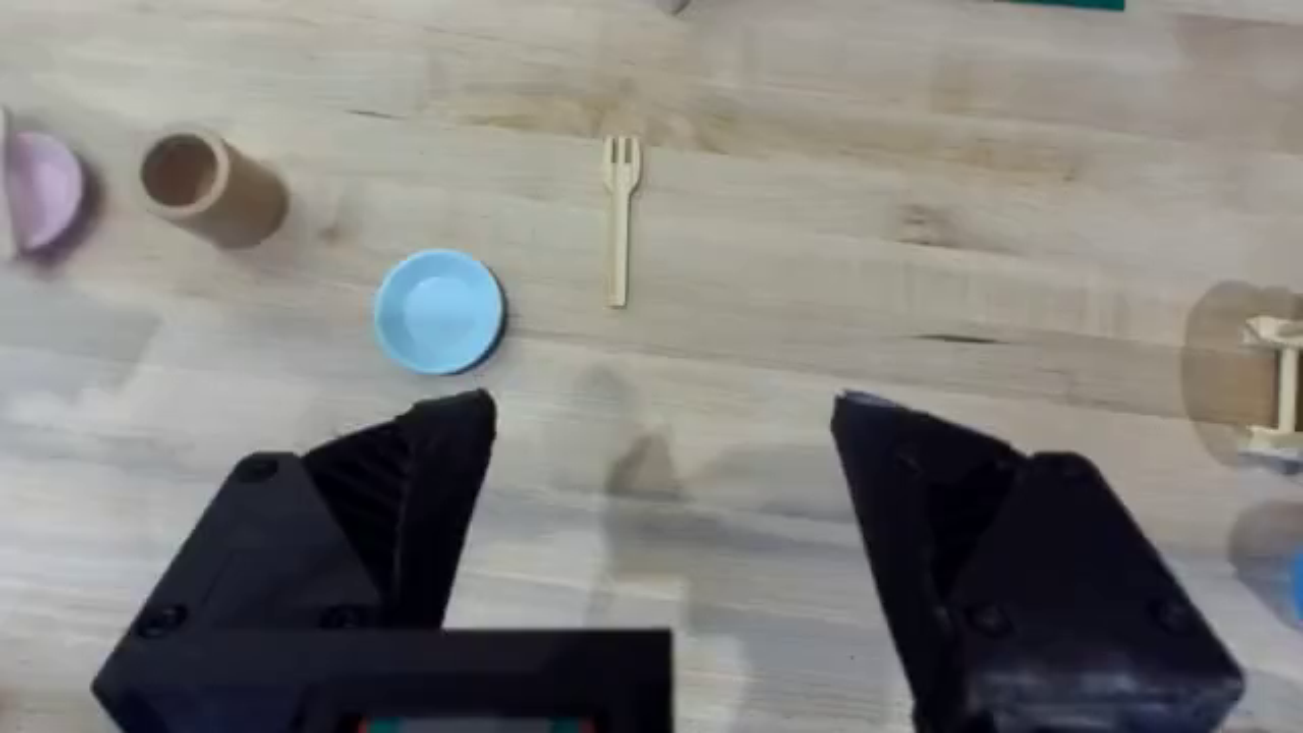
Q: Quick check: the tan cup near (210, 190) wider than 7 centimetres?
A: No
